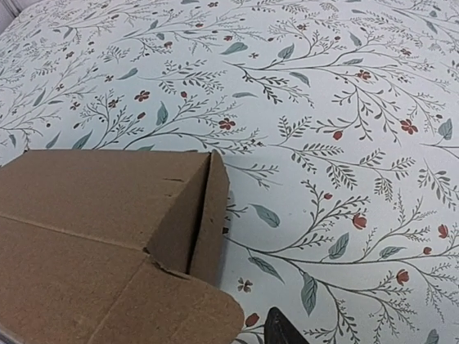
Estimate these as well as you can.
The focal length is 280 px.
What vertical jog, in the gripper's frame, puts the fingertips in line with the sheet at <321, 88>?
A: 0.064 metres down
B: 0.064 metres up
B: 0.064 metres up

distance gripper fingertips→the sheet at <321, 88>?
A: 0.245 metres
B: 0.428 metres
A: 0.245 metres

